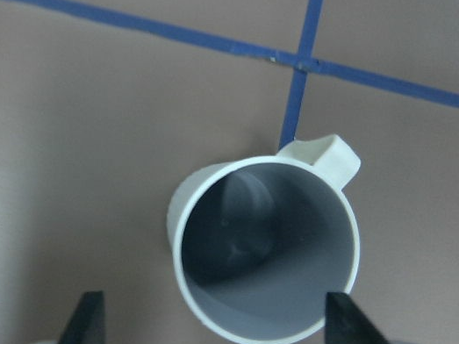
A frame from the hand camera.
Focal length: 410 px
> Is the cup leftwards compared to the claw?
No.
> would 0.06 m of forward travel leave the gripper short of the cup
Yes.
